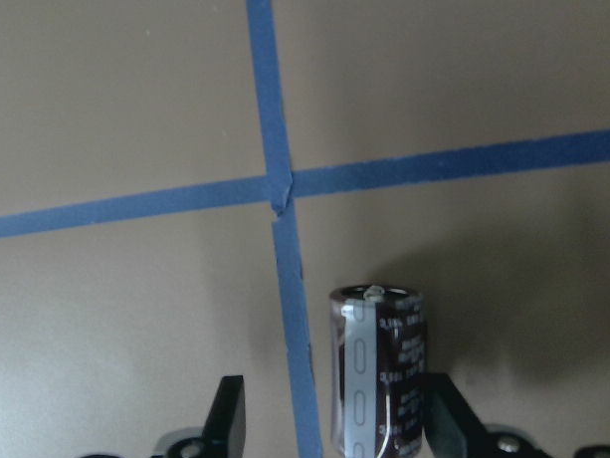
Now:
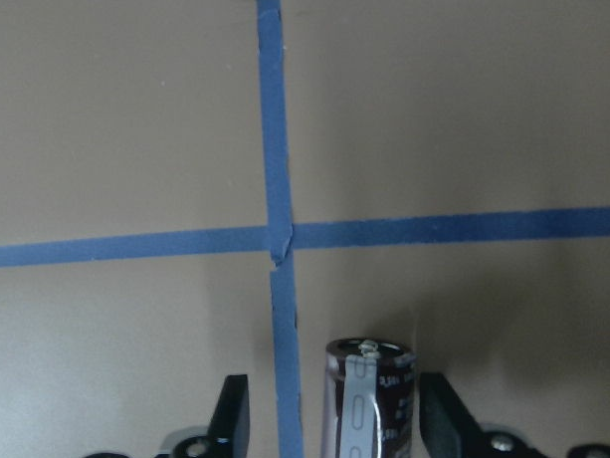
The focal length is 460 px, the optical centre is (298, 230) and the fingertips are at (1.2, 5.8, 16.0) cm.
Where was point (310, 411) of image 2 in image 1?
[321, 361]
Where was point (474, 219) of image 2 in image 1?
[481, 152]
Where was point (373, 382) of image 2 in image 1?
[373, 325]
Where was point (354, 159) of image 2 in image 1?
[352, 98]
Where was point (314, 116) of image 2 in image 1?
[308, 55]
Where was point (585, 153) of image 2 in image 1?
[599, 73]
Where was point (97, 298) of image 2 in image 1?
[99, 262]
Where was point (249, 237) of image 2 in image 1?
[248, 189]
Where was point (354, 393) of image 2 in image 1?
[355, 337]
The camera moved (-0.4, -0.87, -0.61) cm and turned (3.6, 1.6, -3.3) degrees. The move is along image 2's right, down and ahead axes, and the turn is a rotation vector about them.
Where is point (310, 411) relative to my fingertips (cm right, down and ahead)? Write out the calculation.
Match in image 1: (321, 361)
Lens distortion: small
Corrected for the turn = (321, 361) rotated by (-3.6, -1.6, 3.3) degrees = (300, 393)
Shift in y = 393 - 411 = -18 px
Pixels from centre = 393 - 230 = 163 px
Depth = (focal length * move down - pixels from centre * move ahead) / shift = (460 * (-0.87) - 163 * (-0.61)) / (-18) = (-400.2 - (-99.43)) / (-18) = -300.77 / (-18) = 16.7 cm
Right of the camera = (x - centre x) * depth / focal length = (310 - 298) * 16.7 / 460 = 0.4 cm
Down from the camera = (y - centre y) * depth / focal length = (411 - 230) * 16.7 / 460 = 6.6 cm
From the fingertips = (right, down, depth) - fingertips = (0.4, 6.6, 16.7) - (1.2, 5.8, 16.0) = (-0.8, 0.8, 0.7) cm
Between the fingers? maybe
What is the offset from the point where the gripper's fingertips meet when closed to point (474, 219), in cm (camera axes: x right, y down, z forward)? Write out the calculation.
Match in image 1: (481, 152)
Lens distortion: small
Corrected for the turn = (481, 152) rotated by (-3.6, -1.6, 3.3) degrees = (468, 192)
Shift in y = 192 - 219 = -27 px
Pixels from centre = 192 - 230 = -38 px
Depth = (focal length * move down - pixels from centre * move ahead) / shift = (460 * (-0.87) - (-38) * (-0.61)) / (-27) = (-400.2 - 23.18) / (-27) = -423.38 / (-27) = 15.7 cm
Right of the camera = (x - centre x) * depth / focal length = (474 - 298) * 15.7 / 460 = 6.0 cm
Down from the camera = (y - centre y) * depth / focal length = (219 - 230) * 15.7 / 460 = -0.4 cm
From the fingertips = (right, down, depth) - fingertips = (6.0, -0.4, 15.7) - (1.2, 5.8, 16.0) = (4.8, -6.2, -0.3) cm
Between the fingers? no
